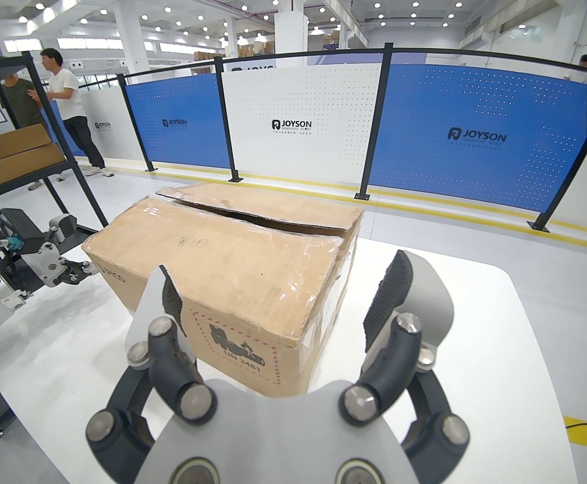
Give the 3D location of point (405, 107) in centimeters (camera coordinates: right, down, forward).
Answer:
(92.7, -104.9, 174.9)

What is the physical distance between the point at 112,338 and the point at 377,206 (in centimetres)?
203.7

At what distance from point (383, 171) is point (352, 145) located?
1.246ft

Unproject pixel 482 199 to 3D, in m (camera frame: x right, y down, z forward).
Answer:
(1.657, -0.325, 1.860)

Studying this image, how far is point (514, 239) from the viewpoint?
1.610 m

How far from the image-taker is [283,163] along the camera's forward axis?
2422mm

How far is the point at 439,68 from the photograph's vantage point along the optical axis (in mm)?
1528

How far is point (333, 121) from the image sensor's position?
2.024 m

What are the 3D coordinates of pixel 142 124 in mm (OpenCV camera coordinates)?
(-1892, -1431, 2727)

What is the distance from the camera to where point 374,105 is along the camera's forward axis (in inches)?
72.50

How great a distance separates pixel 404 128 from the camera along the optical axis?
182.6 cm

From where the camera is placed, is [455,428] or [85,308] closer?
[455,428]

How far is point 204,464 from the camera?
0.044 metres

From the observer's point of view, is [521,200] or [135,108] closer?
[521,200]

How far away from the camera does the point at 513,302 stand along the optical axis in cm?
38.3

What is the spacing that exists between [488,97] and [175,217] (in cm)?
222.4

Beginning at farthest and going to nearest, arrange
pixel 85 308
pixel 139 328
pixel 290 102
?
pixel 290 102
pixel 85 308
pixel 139 328

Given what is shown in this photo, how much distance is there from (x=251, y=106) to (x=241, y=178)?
77.9cm

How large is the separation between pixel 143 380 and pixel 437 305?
0.102 m

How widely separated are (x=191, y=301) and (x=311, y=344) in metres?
0.119

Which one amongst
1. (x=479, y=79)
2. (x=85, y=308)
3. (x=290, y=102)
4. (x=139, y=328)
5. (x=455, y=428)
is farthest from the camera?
(x=290, y=102)

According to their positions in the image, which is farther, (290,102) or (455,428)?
(290,102)

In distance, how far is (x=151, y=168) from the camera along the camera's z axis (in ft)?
9.876
